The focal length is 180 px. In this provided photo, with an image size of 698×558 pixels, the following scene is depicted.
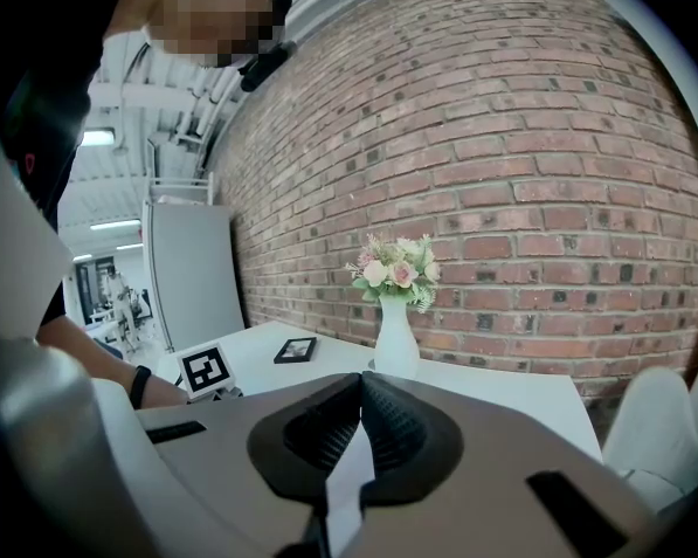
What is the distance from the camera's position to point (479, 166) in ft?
1.021

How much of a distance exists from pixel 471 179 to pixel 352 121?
44.3 cm

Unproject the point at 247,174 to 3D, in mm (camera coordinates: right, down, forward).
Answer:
(-685, -692, 1011)

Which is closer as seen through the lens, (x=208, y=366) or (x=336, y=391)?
(x=336, y=391)

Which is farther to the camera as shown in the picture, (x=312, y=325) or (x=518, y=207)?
(x=312, y=325)

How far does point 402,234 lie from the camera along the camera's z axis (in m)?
0.456

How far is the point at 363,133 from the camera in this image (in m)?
0.477

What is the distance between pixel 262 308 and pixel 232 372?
964 mm

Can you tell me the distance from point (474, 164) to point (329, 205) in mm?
458

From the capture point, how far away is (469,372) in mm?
360

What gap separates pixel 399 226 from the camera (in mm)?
459

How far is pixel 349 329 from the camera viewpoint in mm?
626

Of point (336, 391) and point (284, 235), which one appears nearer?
point (336, 391)

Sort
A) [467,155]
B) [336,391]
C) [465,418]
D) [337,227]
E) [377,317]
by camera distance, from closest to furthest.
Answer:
[465,418]
[336,391]
[467,155]
[377,317]
[337,227]

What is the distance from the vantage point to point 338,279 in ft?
2.035

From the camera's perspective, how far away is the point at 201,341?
0.939 m

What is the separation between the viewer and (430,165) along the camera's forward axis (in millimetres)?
380

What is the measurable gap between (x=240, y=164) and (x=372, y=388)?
1584mm

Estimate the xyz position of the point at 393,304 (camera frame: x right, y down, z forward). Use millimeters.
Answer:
(87, 51, 338)

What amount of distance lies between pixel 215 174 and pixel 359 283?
222.1cm

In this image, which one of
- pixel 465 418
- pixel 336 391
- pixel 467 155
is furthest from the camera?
pixel 467 155

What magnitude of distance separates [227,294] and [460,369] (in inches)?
52.62

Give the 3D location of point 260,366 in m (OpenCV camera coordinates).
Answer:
(-0.284, 0.275, 0.499)
